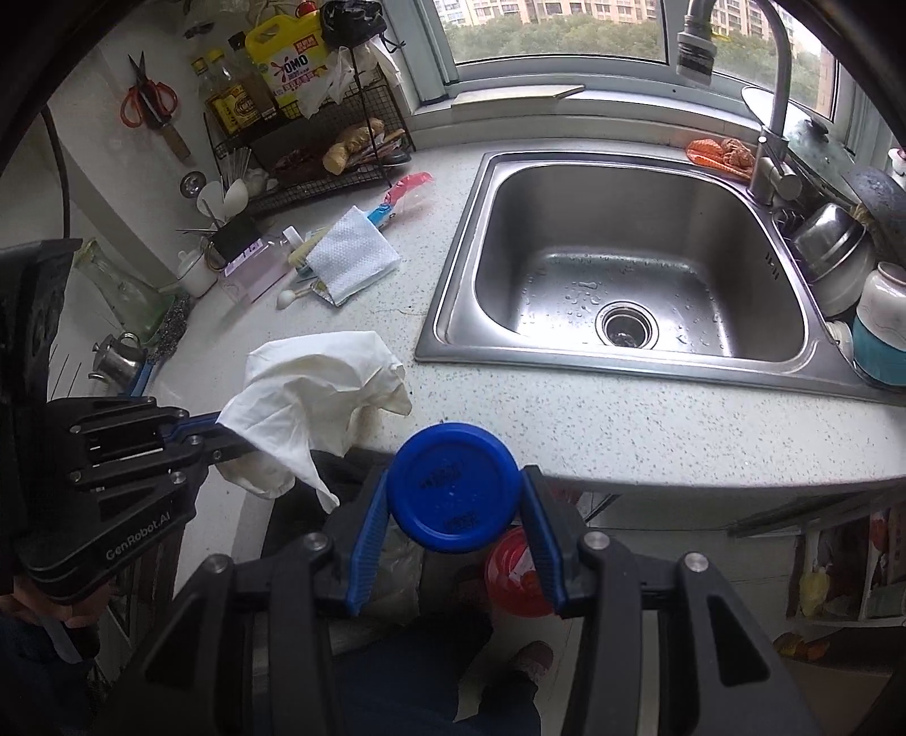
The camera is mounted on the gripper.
Operator: Which has the lower depth value, the red bin at x=517, y=570 or the round blue lid at x=457, y=488? Use a full sentence.
Robot: Between the round blue lid at x=457, y=488 and the red bin at x=517, y=570, the nearer to the camera turns out to be the round blue lid.
Operator: Quick check: width of the round blue lid at x=457, y=488? Use a full sentence.
Robot: The round blue lid at x=457, y=488 is approximately 4 cm in width.
